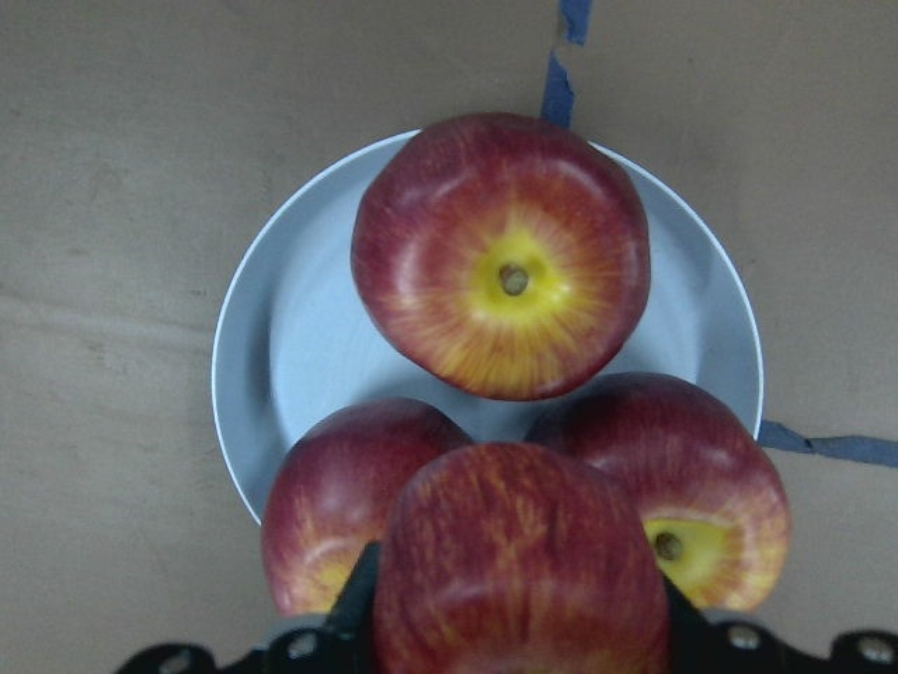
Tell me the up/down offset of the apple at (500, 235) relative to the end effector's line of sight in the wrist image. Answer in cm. Roughly 8 cm up.
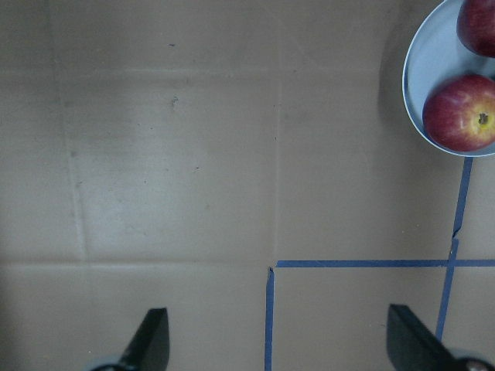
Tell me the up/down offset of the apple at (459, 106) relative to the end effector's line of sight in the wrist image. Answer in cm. Roughly 12 cm up.
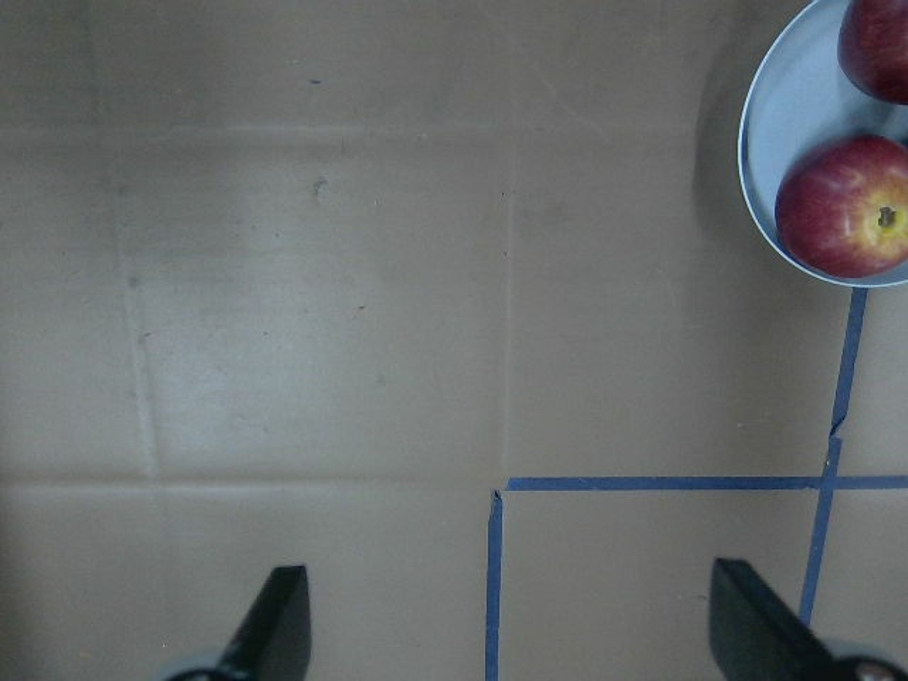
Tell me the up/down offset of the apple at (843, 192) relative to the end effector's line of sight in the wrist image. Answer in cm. Roughly 12 cm up.
